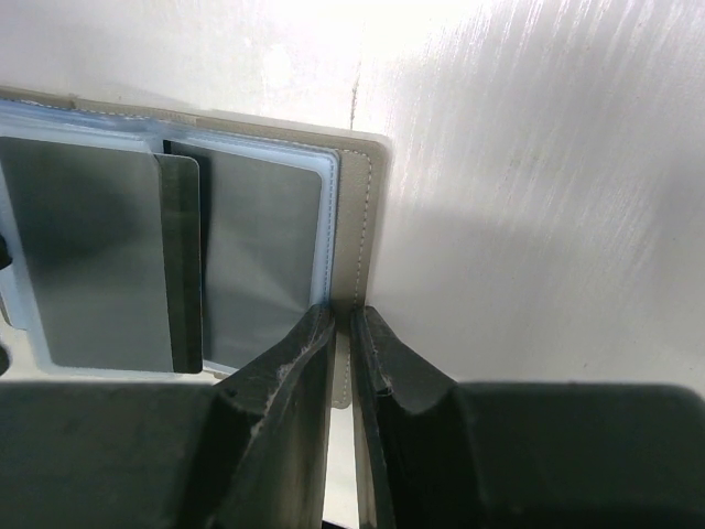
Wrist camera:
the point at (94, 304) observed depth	0.152 m
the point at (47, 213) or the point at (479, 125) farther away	The point at (47, 213)
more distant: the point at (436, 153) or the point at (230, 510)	The point at (436, 153)
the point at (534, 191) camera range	0.121 m
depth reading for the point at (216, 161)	0.131 m
